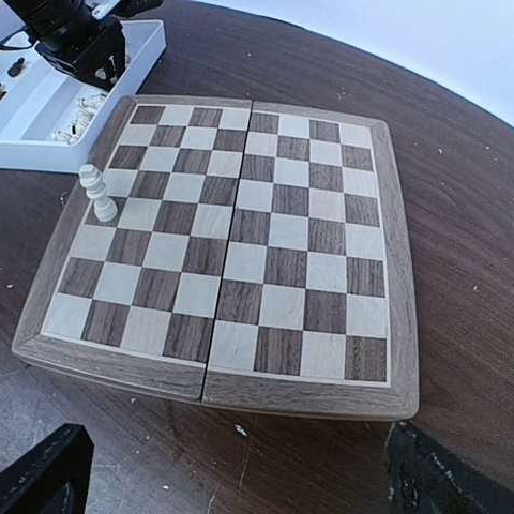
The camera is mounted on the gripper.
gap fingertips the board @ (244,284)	6.3 inches
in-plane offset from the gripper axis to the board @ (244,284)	right by 0.3 inches, down by 1.3 inches
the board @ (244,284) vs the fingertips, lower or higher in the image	higher
